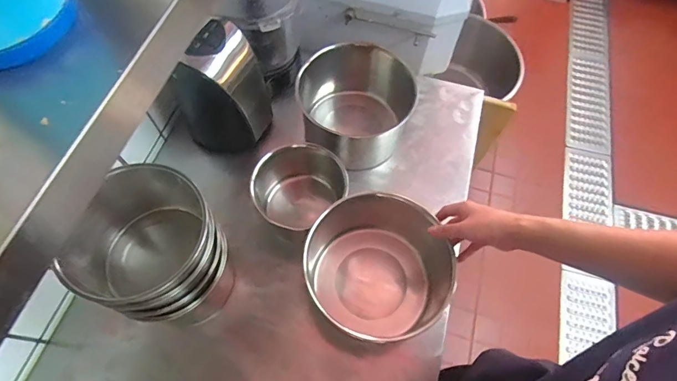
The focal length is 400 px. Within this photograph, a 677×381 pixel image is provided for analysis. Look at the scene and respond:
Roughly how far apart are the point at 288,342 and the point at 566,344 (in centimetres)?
111.4

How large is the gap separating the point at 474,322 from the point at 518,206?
48.6 cm

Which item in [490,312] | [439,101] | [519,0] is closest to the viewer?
[439,101]

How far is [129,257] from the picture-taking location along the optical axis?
564 mm

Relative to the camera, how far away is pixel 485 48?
45.28 inches

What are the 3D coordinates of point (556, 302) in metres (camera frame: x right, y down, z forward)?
(0.724, 0.371, 1.324)

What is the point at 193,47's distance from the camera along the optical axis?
603mm

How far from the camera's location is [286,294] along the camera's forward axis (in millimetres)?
658

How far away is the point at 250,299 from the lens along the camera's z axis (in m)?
0.654

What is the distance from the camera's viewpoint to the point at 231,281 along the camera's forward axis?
0.679 meters

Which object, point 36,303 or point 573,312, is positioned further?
point 573,312

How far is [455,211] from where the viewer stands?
578mm

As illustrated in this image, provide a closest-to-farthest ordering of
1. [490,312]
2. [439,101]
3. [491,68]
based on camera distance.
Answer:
[439,101] < [491,68] < [490,312]

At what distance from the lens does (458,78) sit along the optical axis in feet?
4.355

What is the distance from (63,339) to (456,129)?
2.595 ft

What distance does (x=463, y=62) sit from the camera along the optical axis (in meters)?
1.257

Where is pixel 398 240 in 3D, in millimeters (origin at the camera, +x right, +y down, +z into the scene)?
(106, 89, 707)

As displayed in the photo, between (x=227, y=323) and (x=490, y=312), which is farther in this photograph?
(x=490, y=312)

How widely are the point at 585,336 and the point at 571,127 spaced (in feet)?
2.773

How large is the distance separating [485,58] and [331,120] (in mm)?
635

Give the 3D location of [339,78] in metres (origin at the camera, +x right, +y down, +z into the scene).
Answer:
(0.003, -0.213, 0.762)

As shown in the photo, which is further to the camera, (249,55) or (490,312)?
(490,312)

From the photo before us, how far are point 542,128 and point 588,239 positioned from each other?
150.5 centimetres
